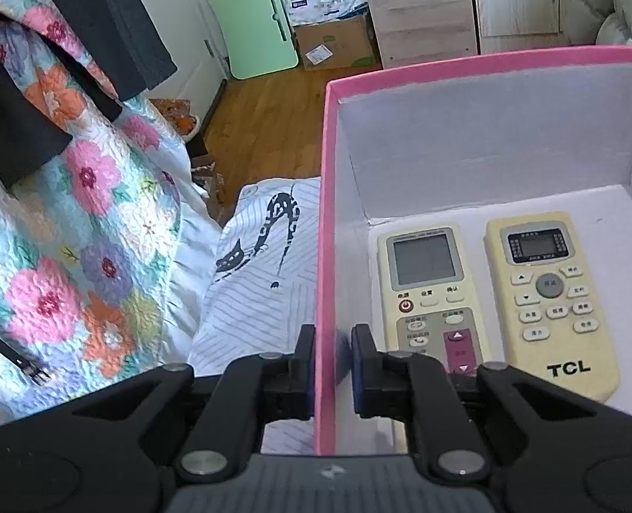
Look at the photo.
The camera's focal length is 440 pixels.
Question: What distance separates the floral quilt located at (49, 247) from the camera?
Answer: 679 mm.

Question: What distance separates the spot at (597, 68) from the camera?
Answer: 193 mm.

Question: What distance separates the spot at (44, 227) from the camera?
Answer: 708 mm.

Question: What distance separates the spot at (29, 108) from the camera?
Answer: 640 mm.

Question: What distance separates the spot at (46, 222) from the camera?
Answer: 722 mm.

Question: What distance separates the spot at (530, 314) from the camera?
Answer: 217 mm.

